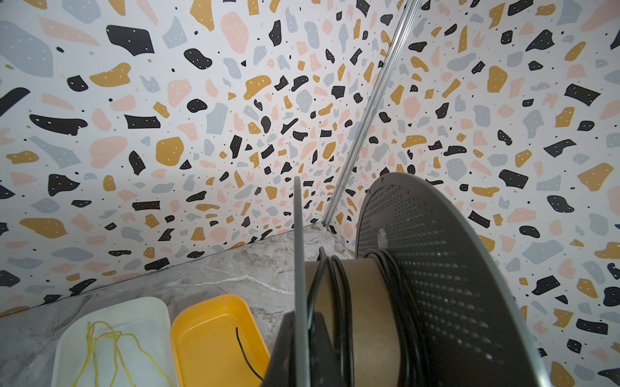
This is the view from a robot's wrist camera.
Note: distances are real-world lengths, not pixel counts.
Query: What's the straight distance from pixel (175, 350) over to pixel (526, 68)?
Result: Approximately 97 cm.
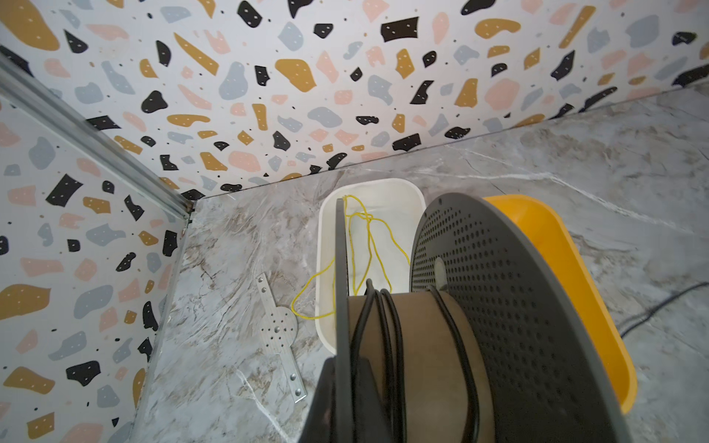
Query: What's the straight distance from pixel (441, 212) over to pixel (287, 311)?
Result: Approximately 33 cm.
